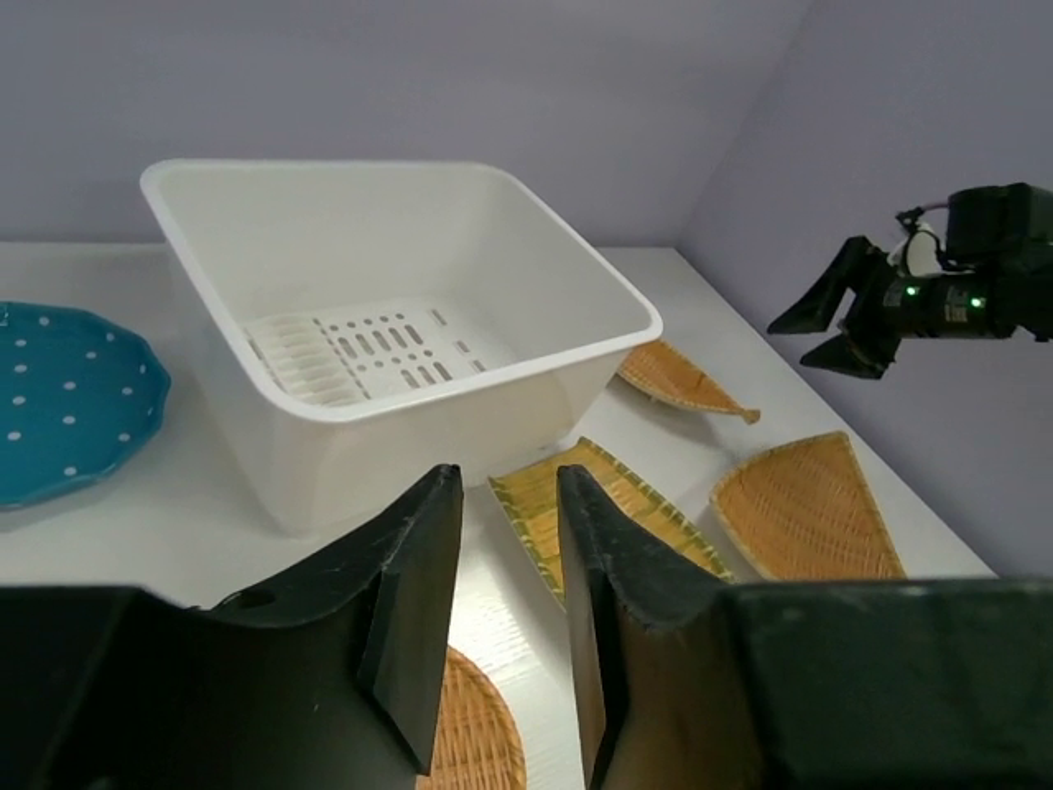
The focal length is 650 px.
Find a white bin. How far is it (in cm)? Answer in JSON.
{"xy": [392, 320], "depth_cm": 65.5}
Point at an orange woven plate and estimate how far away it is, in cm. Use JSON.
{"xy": [795, 509], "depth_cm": 67.7}
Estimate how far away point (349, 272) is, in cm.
62.2
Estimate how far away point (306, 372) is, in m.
0.562
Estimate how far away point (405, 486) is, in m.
0.490
